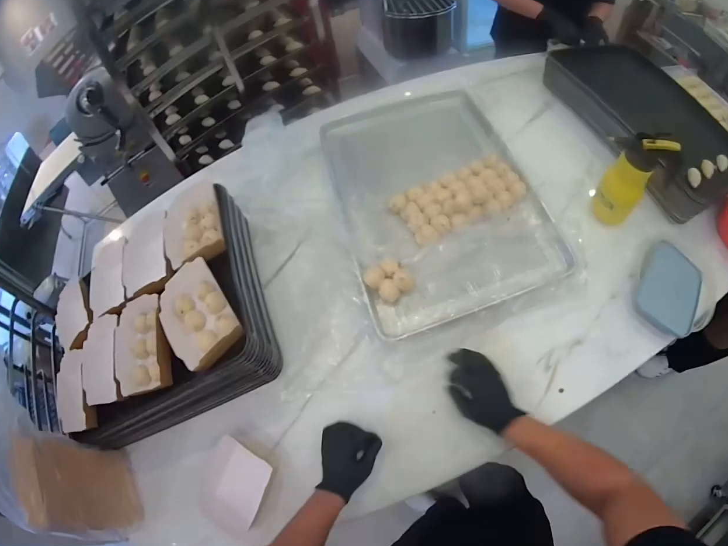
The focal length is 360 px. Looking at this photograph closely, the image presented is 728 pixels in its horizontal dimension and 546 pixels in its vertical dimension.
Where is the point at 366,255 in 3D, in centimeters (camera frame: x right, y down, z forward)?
(0.5, -3.2, 67.8)

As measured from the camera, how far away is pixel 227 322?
54.2 cm

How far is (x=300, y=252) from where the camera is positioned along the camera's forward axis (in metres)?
0.728

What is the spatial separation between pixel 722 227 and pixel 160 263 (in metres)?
1.263

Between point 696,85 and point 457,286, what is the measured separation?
1.295 meters

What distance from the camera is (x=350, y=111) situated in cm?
86.6

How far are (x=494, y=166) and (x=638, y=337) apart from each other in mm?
464

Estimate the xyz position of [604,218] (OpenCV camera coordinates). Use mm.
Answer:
(484, -120, 606)

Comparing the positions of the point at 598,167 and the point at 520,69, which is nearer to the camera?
the point at 598,167

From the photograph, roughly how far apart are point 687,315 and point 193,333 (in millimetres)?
939

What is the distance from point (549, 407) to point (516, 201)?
1.332 feet

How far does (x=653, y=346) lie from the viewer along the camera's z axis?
50.1 centimetres

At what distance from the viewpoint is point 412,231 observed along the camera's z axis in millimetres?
688

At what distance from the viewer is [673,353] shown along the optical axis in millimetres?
880

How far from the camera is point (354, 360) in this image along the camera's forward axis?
60.7cm

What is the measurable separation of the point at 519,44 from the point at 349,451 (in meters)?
1.389

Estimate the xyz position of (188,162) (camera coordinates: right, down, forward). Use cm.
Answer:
(-59.6, -35.8, 104.7)

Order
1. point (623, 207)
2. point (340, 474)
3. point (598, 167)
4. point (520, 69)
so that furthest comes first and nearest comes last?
point (520, 69)
point (598, 167)
point (623, 207)
point (340, 474)

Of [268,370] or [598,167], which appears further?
[598,167]

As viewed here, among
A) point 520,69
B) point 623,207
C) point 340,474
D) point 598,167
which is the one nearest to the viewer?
point 340,474

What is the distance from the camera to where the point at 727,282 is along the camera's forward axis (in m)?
0.486

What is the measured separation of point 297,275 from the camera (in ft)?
2.336

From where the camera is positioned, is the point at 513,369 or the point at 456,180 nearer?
the point at 513,369
